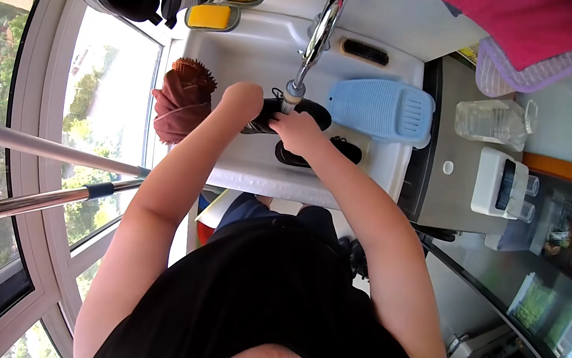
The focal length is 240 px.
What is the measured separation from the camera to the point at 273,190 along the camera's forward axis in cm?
64.0

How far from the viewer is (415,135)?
61.7 cm

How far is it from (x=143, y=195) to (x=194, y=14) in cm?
47.7

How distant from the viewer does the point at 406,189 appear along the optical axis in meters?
0.75

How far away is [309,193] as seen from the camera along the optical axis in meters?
0.66

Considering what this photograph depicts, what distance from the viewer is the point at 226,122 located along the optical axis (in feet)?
1.31

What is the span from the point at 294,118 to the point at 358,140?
372 mm

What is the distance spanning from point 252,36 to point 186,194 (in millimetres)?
446

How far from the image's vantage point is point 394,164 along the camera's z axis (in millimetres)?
661

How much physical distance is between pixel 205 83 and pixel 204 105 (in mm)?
65

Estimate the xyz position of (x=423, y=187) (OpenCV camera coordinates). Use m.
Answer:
(0.429, 0.026, 0.654)

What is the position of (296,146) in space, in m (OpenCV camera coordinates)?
(0.022, -0.068, 0.503)

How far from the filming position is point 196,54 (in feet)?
1.82

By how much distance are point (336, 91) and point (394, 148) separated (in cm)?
25.8

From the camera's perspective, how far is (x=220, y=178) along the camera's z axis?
628mm

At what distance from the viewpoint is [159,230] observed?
33.2cm

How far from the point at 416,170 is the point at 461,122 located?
0.22 metres

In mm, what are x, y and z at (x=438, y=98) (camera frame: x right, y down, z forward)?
(475, -240, 596)
